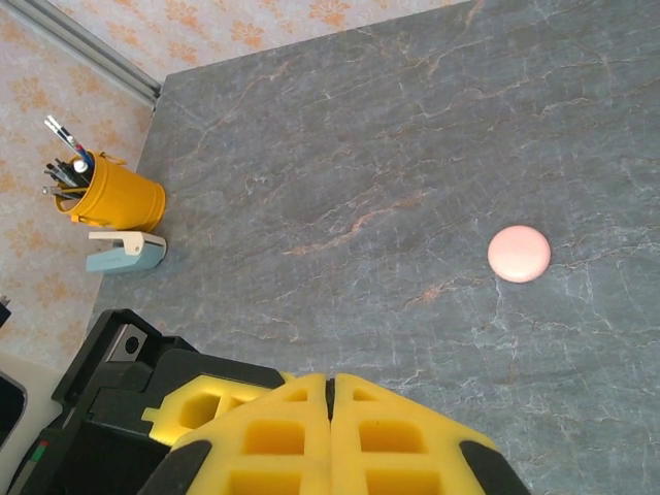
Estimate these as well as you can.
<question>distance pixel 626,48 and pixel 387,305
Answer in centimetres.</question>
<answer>around 32.2 centimetres</answer>
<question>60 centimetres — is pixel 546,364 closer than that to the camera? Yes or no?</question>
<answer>yes</answer>
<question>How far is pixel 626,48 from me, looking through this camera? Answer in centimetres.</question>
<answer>around 36.2 centimetres</answer>
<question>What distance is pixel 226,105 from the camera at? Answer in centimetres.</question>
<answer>around 62.3 centimetres</answer>
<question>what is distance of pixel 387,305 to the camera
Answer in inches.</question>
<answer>around 15.9 inches</answer>
